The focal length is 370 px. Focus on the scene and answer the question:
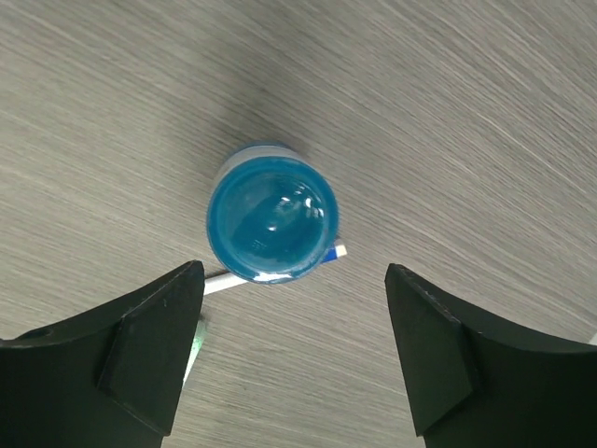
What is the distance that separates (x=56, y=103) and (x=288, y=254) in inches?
6.17

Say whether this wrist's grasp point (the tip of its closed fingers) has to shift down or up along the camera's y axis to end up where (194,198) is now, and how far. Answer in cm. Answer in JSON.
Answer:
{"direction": "up", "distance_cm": 3.4}

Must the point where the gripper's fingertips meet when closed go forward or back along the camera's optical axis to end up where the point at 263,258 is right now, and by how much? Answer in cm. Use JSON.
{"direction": "forward", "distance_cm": 2.5}

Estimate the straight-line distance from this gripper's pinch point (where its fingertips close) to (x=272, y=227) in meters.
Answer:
0.027

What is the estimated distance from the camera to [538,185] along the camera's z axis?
0.279m

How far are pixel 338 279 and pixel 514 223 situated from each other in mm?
148

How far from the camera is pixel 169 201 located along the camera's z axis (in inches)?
9.12

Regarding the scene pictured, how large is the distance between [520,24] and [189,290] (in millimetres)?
262

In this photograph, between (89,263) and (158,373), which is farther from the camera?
(89,263)

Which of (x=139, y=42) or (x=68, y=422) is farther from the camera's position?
(x=139, y=42)

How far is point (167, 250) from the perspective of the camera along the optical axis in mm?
242

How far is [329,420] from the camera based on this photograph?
0.321 meters

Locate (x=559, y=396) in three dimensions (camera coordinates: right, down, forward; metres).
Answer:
(0.038, 0.025, 0.053)

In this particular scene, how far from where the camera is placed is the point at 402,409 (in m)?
0.332

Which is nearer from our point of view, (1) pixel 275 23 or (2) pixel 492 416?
(2) pixel 492 416

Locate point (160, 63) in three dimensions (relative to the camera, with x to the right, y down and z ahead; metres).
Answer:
(-0.079, -0.091, 0.205)

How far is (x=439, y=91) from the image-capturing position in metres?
0.241

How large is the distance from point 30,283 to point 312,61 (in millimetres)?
227

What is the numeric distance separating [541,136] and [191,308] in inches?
10.72

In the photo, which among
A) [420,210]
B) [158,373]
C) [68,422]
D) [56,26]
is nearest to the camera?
[68,422]

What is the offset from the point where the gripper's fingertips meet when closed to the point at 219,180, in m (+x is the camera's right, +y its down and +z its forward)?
(-0.037, -0.039, 0.034)

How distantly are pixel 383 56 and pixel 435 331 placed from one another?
189mm

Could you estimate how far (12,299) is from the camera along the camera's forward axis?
0.767 ft

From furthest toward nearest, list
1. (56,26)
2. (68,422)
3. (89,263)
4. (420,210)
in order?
(420,210), (89,263), (56,26), (68,422)

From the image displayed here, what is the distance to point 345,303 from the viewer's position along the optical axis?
283mm

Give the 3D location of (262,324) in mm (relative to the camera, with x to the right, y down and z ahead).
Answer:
(-28, 76, 275)

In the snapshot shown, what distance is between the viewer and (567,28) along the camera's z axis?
0.242m
